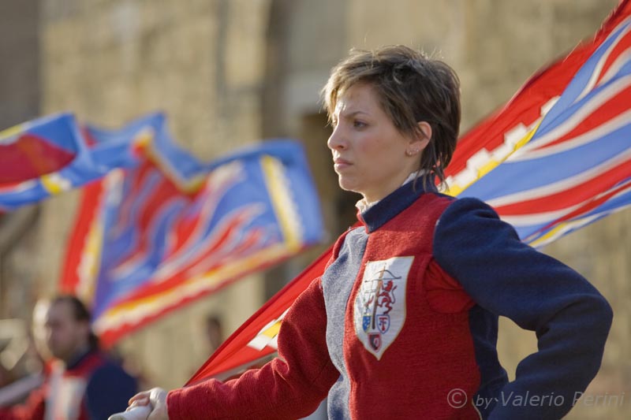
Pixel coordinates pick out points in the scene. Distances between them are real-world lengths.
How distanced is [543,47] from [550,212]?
7880 millimetres

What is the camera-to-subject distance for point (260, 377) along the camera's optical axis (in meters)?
4.71

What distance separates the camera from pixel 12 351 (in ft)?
58.0

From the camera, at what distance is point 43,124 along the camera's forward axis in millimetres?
10305

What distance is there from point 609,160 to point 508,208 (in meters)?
0.36

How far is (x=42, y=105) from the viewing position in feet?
82.1

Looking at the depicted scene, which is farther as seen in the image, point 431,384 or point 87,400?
point 87,400

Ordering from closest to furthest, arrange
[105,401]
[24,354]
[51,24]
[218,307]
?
[105,401] < [24,354] < [218,307] < [51,24]

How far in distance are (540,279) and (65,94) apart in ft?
63.0

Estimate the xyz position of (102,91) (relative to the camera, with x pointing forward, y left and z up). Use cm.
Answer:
(2189, 200, 112)

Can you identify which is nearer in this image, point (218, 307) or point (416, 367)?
point (416, 367)

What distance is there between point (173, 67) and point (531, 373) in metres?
16.7

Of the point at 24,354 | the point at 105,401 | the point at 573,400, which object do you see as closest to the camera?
the point at 573,400

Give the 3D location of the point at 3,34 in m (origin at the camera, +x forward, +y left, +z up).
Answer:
(28.42, 3.82, 2.15)

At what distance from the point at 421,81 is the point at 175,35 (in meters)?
16.0

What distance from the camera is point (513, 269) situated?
3.84 m

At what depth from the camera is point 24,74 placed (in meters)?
28.7

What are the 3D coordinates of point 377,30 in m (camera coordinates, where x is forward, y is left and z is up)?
(16.64, -0.44, 1.29)

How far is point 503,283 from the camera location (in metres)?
3.86

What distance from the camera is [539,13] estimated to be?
13727mm

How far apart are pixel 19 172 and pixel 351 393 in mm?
5748

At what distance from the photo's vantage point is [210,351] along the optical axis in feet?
54.4

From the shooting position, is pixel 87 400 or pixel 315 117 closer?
pixel 87 400
